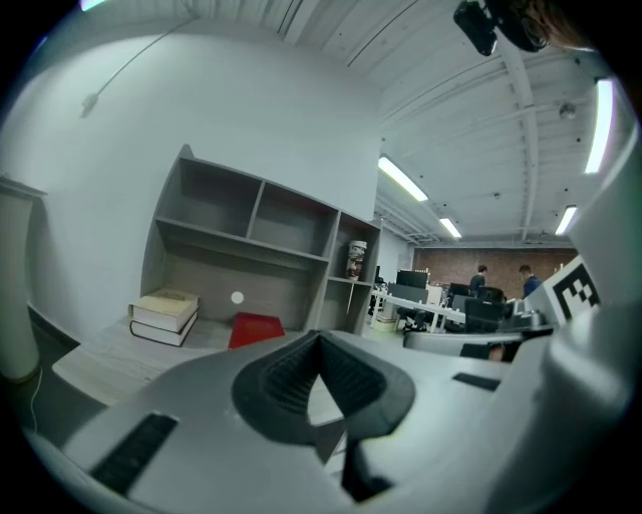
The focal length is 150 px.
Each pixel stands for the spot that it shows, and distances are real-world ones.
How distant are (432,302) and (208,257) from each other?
280.2cm

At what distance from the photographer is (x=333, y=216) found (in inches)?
23.86

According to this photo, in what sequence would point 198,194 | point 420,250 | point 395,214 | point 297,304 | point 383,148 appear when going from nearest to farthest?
point 198,194, point 297,304, point 383,148, point 395,214, point 420,250

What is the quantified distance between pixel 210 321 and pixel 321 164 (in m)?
0.864

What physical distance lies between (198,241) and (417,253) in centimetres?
609.5

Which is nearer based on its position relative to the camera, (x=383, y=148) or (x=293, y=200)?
(x=293, y=200)

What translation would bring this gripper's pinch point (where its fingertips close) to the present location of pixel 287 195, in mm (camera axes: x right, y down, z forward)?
(-129, -283, 417)

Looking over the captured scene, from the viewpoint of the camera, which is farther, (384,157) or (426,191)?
(426,191)

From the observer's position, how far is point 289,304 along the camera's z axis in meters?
0.636

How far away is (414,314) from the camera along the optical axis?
8.740 ft

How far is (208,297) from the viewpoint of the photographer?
49.0 cm

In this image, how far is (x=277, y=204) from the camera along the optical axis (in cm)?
59.5

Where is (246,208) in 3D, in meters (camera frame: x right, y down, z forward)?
(-0.287, -0.192, 0.539)

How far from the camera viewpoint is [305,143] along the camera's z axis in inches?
25.60

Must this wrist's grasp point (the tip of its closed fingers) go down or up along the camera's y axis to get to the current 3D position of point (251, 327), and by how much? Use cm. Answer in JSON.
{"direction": "down", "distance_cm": 18.1}

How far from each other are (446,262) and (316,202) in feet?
18.609

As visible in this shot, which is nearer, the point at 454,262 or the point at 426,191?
the point at 426,191

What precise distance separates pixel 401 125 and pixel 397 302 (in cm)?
256.1

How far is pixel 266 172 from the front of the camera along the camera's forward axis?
0.576 metres

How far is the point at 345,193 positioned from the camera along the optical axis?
766 millimetres

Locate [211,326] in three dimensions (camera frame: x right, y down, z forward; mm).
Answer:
(-393, 250, 449)

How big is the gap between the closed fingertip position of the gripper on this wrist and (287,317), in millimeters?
583

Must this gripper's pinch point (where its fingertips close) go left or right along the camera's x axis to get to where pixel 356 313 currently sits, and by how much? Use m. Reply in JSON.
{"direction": "right", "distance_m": 0.170}

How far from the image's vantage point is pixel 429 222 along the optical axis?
362.6 centimetres

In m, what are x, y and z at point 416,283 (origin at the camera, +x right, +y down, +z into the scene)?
(1.695, 0.458, 2.381)

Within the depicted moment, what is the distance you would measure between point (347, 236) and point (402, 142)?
1.912 meters

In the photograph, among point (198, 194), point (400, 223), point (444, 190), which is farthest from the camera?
point (400, 223)
